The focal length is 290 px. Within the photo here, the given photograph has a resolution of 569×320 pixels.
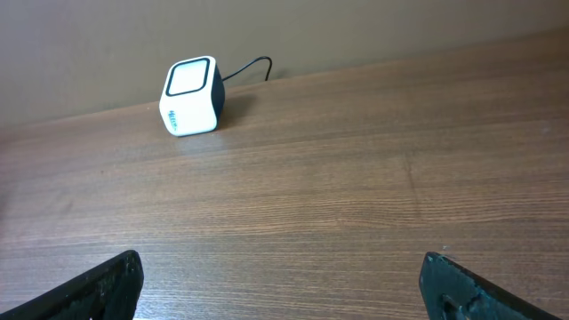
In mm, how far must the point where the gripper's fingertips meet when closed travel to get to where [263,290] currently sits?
162

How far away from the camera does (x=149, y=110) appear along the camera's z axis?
0.611 meters

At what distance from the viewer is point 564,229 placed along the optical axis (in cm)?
22.2

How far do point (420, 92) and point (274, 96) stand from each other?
243 mm

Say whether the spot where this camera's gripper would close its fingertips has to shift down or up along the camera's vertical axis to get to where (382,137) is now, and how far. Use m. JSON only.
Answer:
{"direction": "up", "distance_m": 0.062}

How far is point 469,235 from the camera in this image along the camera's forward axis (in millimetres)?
236

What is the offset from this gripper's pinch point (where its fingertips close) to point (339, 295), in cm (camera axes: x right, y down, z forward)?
(4.4, 7.0, 12.7)

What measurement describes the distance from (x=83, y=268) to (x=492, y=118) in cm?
49.3

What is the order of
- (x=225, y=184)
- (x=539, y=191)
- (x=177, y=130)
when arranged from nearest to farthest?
(x=539, y=191) < (x=225, y=184) < (x=177, y=130)

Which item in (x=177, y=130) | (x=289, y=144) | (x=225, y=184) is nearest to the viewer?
(x=225, y=184)

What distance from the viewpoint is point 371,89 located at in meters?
0.467

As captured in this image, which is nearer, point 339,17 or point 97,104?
point 339,17

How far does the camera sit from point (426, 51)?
0.542 meters

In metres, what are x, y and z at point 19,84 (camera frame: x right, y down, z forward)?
(-0.617, -0.176, 0.671)

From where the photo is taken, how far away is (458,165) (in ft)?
0.976

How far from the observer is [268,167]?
1.199 feet

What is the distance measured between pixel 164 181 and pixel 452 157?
35.5 cm

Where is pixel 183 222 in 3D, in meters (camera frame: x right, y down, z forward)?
(-0.110, 0.071, 0.322)

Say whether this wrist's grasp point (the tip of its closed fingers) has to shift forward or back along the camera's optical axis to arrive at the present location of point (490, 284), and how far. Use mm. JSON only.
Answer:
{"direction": "back", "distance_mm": 25}

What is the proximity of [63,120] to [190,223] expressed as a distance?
23.02 inches

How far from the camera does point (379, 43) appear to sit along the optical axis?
54.4cm

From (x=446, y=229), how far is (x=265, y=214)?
0.169 meters

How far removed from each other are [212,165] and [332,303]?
24.4 centimetres

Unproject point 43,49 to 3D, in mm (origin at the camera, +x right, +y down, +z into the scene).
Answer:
(-512, -236, 613)

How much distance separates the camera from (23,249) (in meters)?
0.346

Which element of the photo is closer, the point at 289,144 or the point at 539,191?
the point at 539,191

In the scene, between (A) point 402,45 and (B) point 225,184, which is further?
(A) point 402,45
